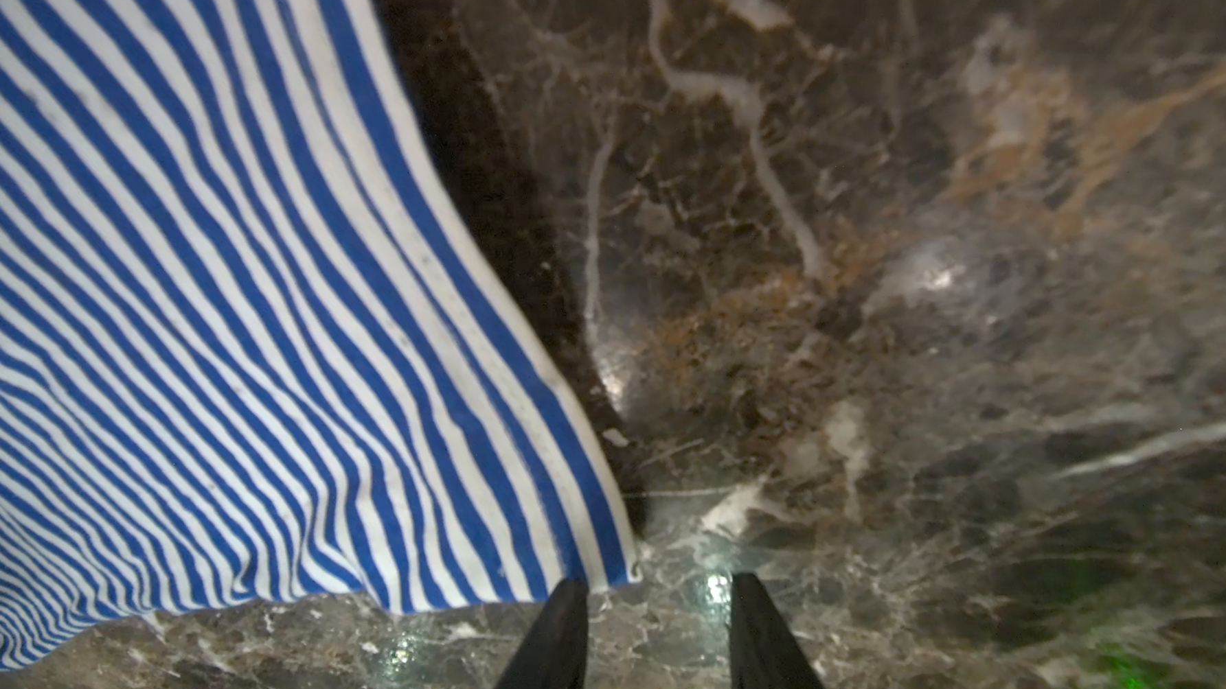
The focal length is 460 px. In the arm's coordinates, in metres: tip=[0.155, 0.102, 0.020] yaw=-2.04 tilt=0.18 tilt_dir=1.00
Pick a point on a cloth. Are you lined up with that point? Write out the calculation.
Cloth: at (250, 322)
Where the gripper would land: (671, 540)
Gap right in the image: about -0.090 m
Gap up in the image: about 0.046 m
Image right, in the arm's axes = (cos(yaw), sin(yaw)) = (cos(-2.04), sin(-2.04)) = (-0.452, -0.892)
Image up, in the arm's axes = (-sin(yaw), cos(yaw)) = (0.892, -0.452)
Move = gap right * image right + gap up * image up = -0.090 * (-0.452, -0.892) + 0.046 * (0.892, -0.452) = (0.082, 0.059) m
Target = tip + move = (0.155, 0.102) + (0.082, 0.059) = (0.237, 0.161) m
Length of the move = sqrt(0.082^2 + 0.059^2) = 0.101 m
Lined up (within 0.02 m)? 0.101 >= 0.02, so no
